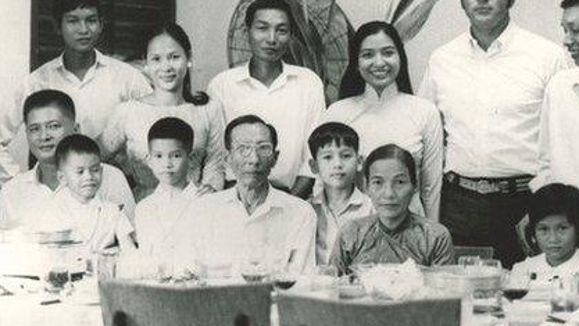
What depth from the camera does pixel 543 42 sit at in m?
5.95

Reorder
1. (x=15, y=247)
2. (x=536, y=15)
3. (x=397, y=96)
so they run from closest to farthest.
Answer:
1. (x=15, y=247)
2. (x=397, y=96)
3. (x=536, y=15)

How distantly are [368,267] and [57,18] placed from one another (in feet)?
7.10

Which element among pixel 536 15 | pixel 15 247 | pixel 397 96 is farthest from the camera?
pixel 536 15

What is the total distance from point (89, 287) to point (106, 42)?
2.85 meters

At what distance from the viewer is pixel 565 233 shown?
16.5 feet

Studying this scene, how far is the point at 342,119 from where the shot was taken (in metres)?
5.97

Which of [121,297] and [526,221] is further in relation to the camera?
[526,221]

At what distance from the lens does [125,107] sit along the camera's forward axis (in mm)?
6166

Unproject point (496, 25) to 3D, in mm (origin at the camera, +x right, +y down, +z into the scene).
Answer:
(818, -544, 5886)

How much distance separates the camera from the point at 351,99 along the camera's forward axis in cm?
597

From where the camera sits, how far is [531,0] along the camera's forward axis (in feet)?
23.0

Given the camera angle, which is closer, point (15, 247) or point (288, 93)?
point (15, 247)

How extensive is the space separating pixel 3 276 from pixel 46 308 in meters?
0.53

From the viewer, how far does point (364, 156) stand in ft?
19.1

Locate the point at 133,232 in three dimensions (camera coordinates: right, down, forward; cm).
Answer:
(-60, 27, 578)

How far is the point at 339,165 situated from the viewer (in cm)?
539

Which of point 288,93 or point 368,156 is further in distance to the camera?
point 288,93

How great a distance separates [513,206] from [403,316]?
2388 mm

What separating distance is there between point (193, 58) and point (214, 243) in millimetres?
2508

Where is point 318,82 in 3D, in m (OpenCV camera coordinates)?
(0.12, -0.34, 6.28)

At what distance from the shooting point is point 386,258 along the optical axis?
5031 mm

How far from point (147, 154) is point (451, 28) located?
1.96 metres
